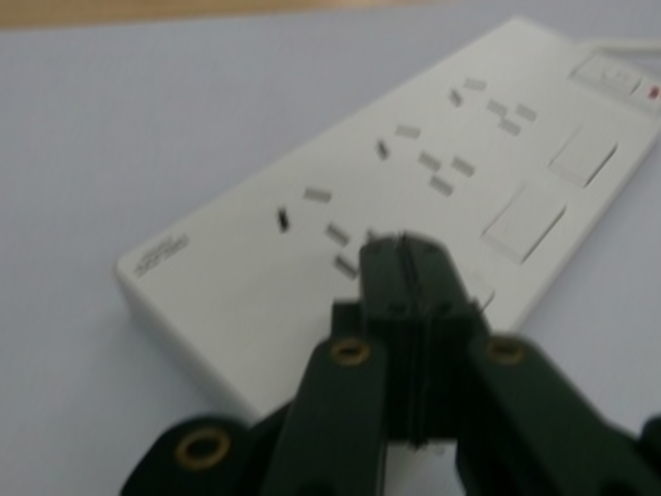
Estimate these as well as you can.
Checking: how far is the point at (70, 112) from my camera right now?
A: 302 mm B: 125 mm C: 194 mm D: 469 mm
C
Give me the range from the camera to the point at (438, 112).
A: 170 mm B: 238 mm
A
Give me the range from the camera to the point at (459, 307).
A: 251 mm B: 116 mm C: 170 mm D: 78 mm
D
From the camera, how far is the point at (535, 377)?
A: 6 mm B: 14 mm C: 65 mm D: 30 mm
C
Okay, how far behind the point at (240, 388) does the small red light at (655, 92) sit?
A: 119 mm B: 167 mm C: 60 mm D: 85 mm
D
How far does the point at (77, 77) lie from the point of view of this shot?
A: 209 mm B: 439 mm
A
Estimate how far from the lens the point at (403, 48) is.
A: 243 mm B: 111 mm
A
